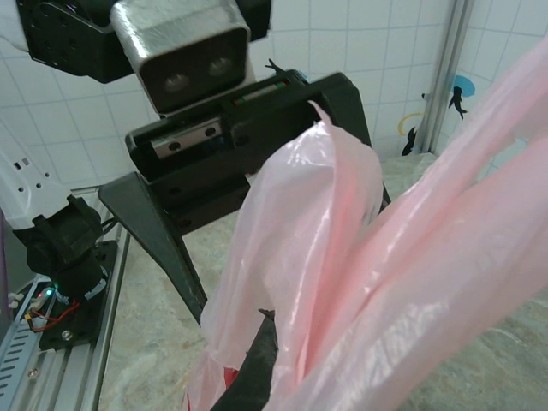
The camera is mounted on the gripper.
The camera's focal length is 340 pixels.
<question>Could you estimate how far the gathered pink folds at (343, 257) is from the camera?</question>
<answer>Around 9.1 cm.</answer>
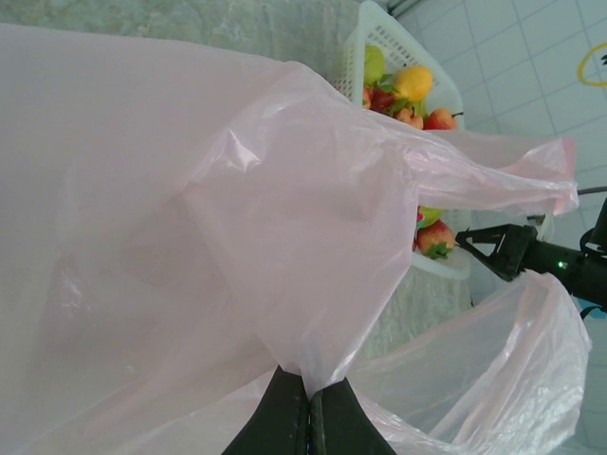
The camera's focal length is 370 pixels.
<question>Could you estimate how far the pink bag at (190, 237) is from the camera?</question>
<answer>Around 32.5 cm.</answer>
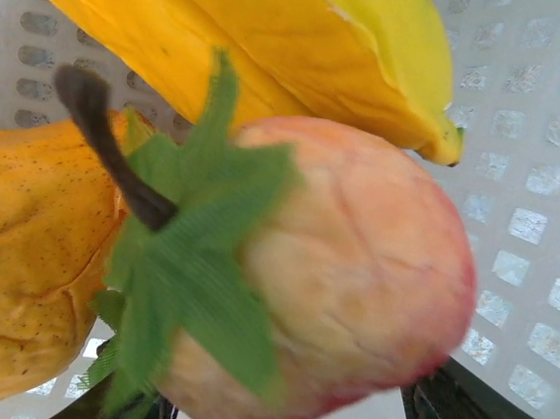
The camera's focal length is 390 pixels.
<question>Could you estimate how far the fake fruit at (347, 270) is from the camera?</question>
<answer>Around 6.9 cm.</answer>
